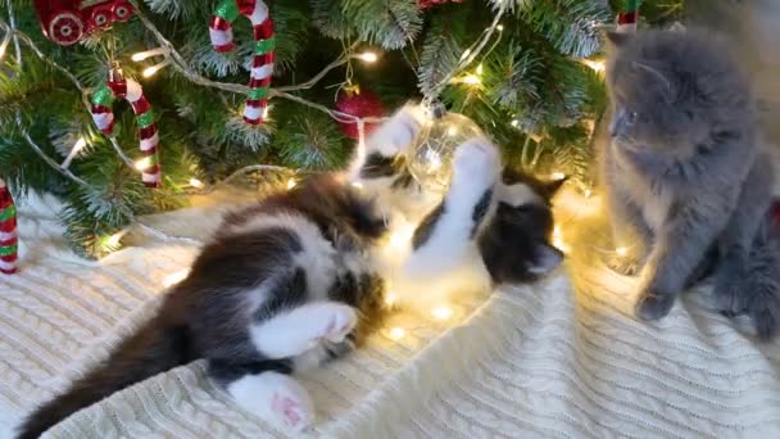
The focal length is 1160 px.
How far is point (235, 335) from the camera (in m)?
0.977
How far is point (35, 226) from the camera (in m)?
1.207
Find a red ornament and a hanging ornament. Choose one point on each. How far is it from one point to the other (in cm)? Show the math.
Red ornament: pixel (358, 108), depth ≈ 117.3 cm
Hanging ornament: pixel (141, 120), depth ≈ 108.8 cm
Offset across the image ≈ 20.2 cm
Depth offset = 117.3 - 108.8 = 8.5 cm
Straight-line distance = √(offset across the image² + depth offset²) = √(20.2² + 8.5²) = 21.9 cm
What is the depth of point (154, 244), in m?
1.187
